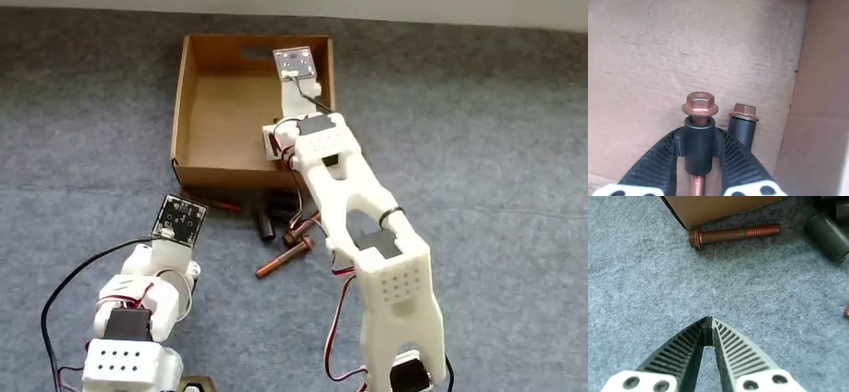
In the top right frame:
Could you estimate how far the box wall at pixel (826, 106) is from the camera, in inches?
The z-distance from the camera to the box wall at pixel (826, 106) is 3.6 inches.
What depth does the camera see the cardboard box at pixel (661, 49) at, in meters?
The distance from the camera to the cardboard box at pixel (661, 49) is 0.147 meters.
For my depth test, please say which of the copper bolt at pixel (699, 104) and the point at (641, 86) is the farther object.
Comparing how far the copper bolt at pixel (699, 104) and the point at (641, 86) are from the camera, the farther is the point at (641, 86).
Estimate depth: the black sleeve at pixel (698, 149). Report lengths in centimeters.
The black sleeve at pixel (698, 149) lies at roughly 11.0 centimeters from the camera.
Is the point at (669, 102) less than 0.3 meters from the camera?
Yep.
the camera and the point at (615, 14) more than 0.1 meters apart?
Yep.
